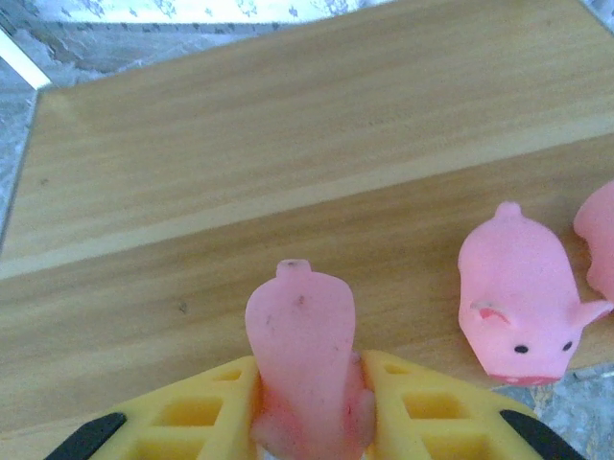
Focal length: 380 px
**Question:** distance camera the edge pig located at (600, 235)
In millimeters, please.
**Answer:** Estimated at 111 millimeters.

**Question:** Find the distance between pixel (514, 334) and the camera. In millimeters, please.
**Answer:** Around 94 millimeters.

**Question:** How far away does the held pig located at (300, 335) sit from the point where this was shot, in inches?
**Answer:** Maybe 3.0 inches.

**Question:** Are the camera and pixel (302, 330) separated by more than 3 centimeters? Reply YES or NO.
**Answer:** YES.

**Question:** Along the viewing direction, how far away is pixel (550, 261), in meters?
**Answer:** That's 0.101 meters.

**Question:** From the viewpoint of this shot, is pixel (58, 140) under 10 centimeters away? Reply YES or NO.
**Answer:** NO.

